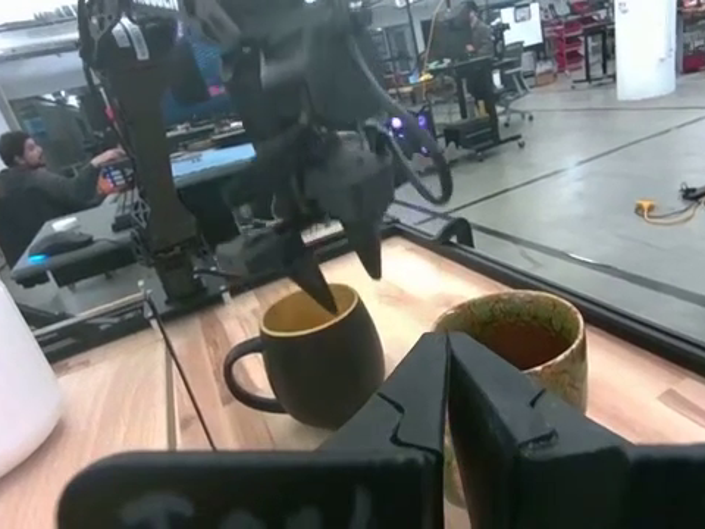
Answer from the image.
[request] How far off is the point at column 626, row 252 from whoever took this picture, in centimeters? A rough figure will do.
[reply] About 251 cm.
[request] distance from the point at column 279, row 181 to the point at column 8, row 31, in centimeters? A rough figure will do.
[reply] About 610 cm.
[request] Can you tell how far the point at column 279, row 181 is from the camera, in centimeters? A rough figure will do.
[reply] About 38 cm.
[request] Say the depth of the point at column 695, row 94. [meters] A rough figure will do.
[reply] About 5.22 m.
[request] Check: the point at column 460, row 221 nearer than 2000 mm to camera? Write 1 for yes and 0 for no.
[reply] 1
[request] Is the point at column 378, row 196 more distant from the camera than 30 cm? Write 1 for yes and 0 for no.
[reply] 1
